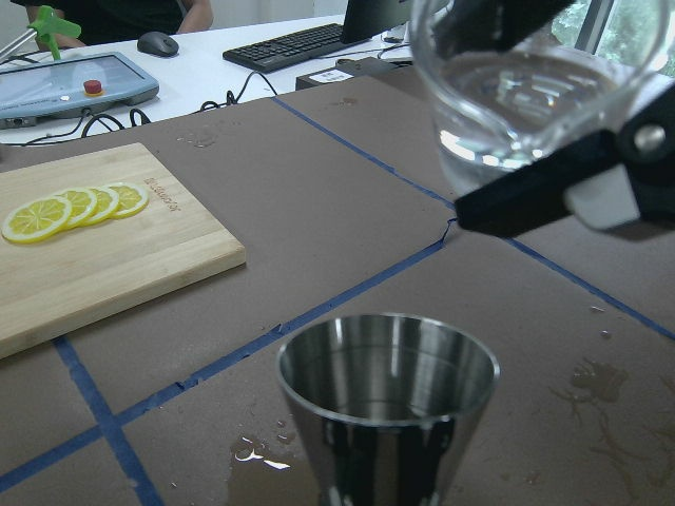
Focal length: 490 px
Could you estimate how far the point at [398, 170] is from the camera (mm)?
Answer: 602
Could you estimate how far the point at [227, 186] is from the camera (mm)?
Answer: 542
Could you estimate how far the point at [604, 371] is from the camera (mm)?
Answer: 376
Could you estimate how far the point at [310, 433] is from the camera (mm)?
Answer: 101
